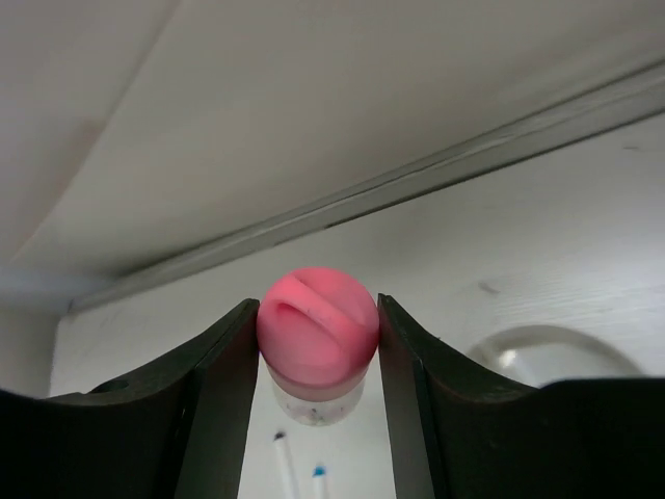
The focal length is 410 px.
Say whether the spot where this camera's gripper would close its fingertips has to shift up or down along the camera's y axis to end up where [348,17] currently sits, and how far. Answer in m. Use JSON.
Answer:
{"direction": "up", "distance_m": 0.176}

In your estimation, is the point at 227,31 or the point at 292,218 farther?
the point at 292,218

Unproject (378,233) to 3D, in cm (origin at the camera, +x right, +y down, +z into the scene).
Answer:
(5.1, -2.2, 47.5)

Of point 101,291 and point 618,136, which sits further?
point 101,291

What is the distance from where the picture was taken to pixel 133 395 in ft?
0.212

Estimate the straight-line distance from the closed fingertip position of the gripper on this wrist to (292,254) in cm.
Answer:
39.0

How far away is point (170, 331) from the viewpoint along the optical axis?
0.631 metres

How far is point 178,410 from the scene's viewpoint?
0.069 m

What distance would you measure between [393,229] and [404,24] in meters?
0.225

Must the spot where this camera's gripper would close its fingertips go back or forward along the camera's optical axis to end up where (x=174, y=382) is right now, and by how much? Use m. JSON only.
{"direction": "back", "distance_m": 0.074}

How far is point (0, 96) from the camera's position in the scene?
29.6 cm

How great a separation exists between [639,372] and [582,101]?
25.4 cm

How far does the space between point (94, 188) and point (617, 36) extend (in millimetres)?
505

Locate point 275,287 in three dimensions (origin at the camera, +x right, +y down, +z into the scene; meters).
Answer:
(-0.020, 0.012, 0.138)

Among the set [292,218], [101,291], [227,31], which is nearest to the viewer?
[227,31]

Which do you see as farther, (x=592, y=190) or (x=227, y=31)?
(x=592, y=190)

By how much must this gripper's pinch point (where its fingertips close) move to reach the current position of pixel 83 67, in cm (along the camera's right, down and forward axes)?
(-16.7, -14.6, 12.9)

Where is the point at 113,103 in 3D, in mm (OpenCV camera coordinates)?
(-172, -116, 316)

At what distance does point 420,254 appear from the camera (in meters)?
0.442

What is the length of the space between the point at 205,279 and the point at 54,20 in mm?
414

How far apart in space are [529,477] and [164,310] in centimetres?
67.9

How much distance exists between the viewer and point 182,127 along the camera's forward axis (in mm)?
354

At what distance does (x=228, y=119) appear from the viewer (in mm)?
354

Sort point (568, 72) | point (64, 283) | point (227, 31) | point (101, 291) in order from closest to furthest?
point (227, 31), point (568, 72), point (64, 283), point (101, 291)

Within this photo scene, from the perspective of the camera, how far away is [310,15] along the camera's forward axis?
0.265 meters

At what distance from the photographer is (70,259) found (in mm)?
615

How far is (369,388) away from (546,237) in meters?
0.232
